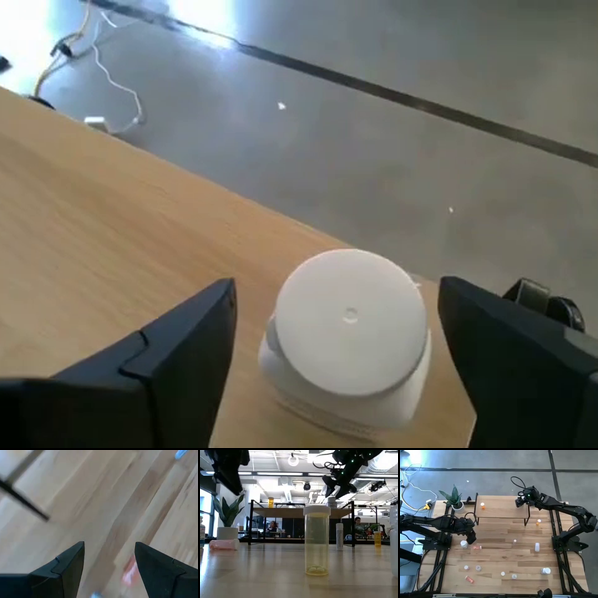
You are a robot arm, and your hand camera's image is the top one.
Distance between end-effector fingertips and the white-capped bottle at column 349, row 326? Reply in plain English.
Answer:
I estimate 1.3 centimeters.
